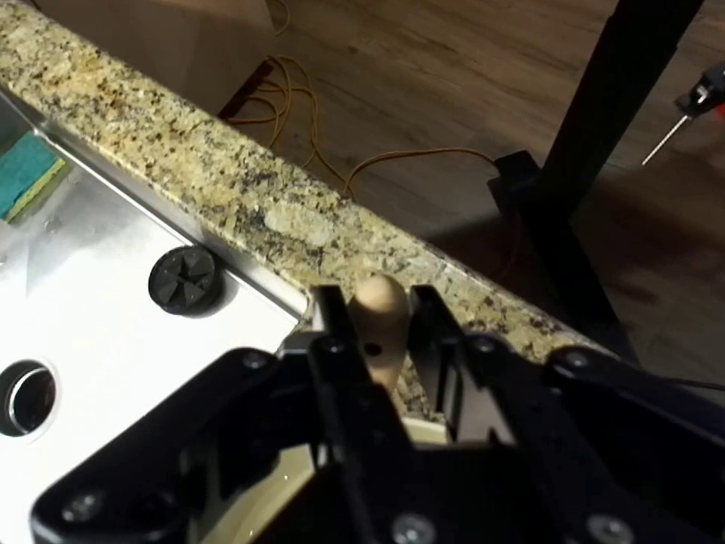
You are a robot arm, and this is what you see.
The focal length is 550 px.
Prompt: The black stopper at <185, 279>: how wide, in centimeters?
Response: I'd say 8.8cm.

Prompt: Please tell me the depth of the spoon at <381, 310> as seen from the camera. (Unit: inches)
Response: I'd say 6.3in.

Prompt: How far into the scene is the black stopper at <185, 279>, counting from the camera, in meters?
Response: The camera is 0.630m from the black stopper at <185, 279>.

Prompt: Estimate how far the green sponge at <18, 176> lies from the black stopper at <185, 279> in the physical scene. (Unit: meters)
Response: They're about 0.291m apart.

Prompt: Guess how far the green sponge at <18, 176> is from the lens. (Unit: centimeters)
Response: Close to 73.0cm.

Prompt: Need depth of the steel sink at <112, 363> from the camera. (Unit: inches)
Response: 25.5in or so.

